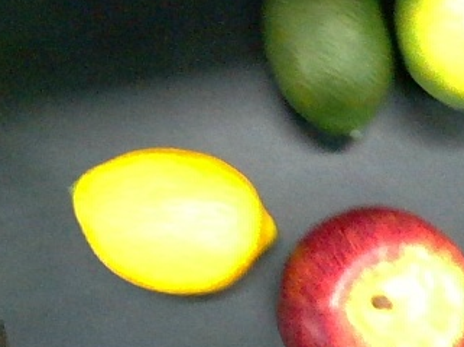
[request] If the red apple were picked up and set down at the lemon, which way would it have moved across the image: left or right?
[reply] left
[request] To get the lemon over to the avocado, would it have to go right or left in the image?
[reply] right
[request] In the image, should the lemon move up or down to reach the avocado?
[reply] up
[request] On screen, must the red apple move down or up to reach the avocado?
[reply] up
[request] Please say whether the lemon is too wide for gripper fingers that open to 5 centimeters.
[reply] Yes
